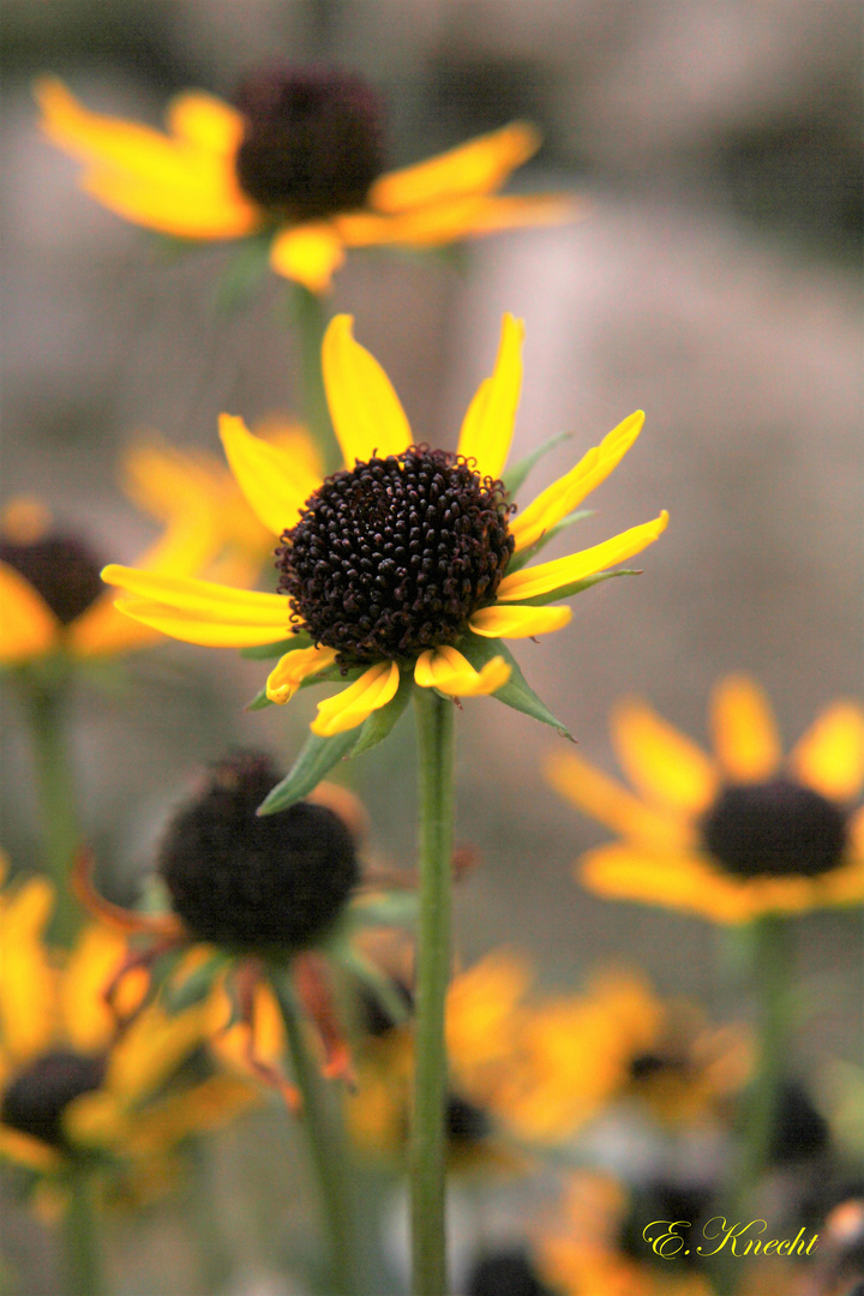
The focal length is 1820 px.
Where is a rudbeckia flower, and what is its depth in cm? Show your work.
Position in the image: (394, 552)
Opposite edges: (123, 611), (631, 443)
Size in the image = sqrt((631 - 123)**2 + (611 - 443)**2) = 535 px
Actual size ~ 3.8 cm
Distance from the camera = focal length * actual size / size in the image = 1820 * 3.8 / 535 = 12.9 cm
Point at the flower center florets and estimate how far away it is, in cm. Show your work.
Position in the image: (395, 555)
Opposite edges: (294, 617), (504, 490)
Size in the image = sqrt((504 - 294)**2 + (617 - 490)**2) = 245 px
Actual size ~ 1.7 cm
Distance from the camera = focal length * actual size / size in the image = 1820 * 1.7 / 245 = 12.6 cm
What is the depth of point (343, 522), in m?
0.131
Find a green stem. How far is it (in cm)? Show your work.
Position in the image: (55, 799)
Opposite edges: (43, 683), (66, 945)
Size in the image = sqrt((66 - 43)**2 + (945 - 683)**2) = 263 px
Actual size ~ 2.8 cm
Distance from the camera = focal length * actual size / size in the image = 1820 * 2.8 / 263 = 19.4 cm
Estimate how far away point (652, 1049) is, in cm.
22.6
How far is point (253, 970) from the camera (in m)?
0.149
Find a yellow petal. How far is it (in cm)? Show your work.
Position in the image: (581, 563)
Opposite edges: (498, 597), (667, 521)
Size in the image = sqrt((667 - 498)**2 + (597 - 521)**2) = 185 px
Actual size ~ 1.2 cm
Distance from the camera = focal length * actual size / size in the image = 1820 * 1.2 / 185 = 11.8 cm
